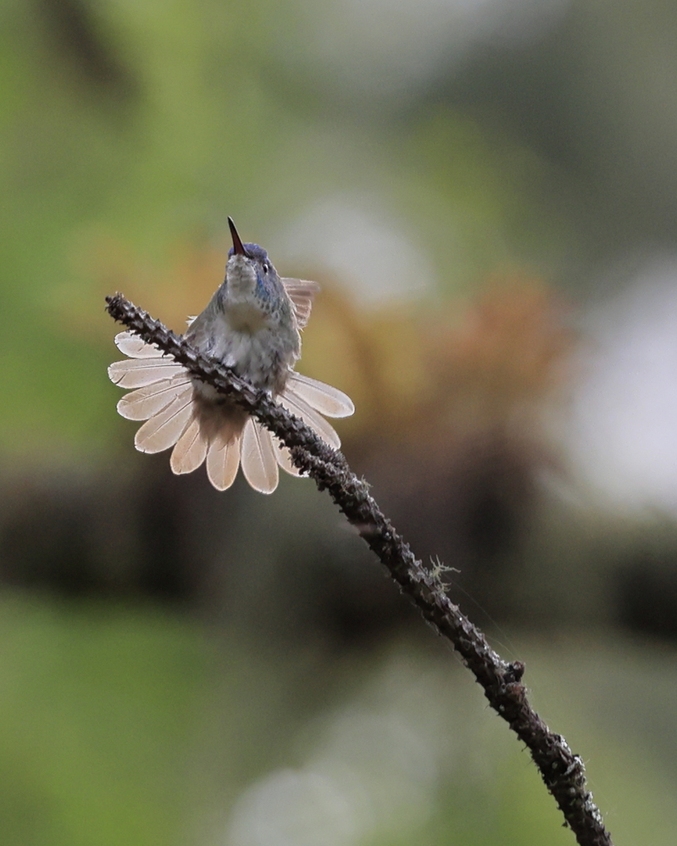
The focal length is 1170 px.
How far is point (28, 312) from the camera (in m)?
0.395
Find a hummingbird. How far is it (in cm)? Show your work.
Pixel: (253, 354)
Opposite edges: (177, 471), (288, 278)
Apparent size = sqrt((288 - 177)^2 + (471 - 278)^2) = 223 px
Real size: about 5.9 cm
Depth = focal length * real size / apparent size = 1170 * 5.9 / 223 = 31.0 cm
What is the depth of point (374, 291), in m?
0.410
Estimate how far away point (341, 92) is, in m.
0.452
